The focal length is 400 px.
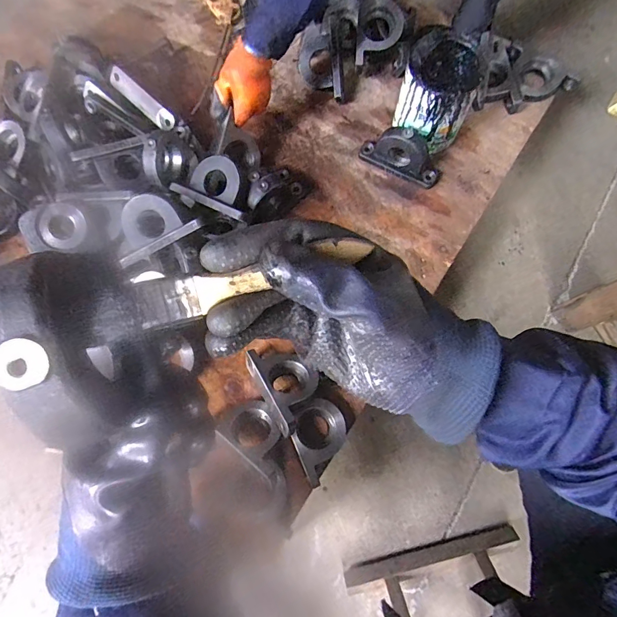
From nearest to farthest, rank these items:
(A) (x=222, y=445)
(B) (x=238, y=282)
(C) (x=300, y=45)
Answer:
(B) (x=238, y=282)
(A) (x=222, y=445)
(C) (x=300, y=45)

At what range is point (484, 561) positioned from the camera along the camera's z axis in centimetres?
66.6

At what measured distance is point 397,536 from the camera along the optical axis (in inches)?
28.13

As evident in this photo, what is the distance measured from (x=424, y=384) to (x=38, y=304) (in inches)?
7.09

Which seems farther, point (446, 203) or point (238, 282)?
point (446, 203)

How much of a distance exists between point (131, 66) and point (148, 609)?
89.9 cm

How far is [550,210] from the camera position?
2.842 feet

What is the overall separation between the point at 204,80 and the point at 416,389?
855 millimetres

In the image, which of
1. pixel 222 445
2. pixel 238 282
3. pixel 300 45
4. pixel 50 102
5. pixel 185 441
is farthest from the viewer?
pixel 300 45

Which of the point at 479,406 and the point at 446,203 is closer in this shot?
the point at 479,406

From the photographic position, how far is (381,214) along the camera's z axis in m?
0.75

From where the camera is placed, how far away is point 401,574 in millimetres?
695

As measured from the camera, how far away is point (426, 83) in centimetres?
63.7

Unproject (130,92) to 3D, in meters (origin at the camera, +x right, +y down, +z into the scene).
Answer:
(-0.330, -0.399, 0.745)

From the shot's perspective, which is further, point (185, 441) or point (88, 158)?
point (88, 158)

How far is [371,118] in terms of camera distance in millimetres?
805

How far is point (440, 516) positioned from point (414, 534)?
0.06 meters

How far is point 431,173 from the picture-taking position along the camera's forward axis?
0.76 meters

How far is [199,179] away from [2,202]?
39.1 cm

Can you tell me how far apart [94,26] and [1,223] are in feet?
1.60

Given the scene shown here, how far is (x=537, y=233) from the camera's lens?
2.797 ft

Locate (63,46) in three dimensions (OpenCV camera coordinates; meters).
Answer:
(-0.466, -0.500, 0.768)

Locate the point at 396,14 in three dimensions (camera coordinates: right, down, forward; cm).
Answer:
(16.5, -55.3, 75.8)
